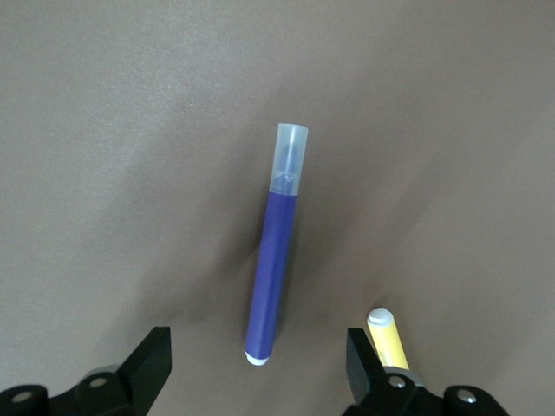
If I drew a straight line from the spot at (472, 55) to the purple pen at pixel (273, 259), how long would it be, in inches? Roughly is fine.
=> 6 inches
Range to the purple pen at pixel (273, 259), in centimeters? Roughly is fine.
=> 18 centimeters
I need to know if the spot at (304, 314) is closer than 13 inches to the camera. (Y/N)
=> Y
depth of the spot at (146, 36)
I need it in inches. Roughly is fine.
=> 6 inches
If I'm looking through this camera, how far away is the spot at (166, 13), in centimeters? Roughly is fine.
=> 16 centimeters
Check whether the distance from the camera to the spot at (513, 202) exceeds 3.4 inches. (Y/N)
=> Y
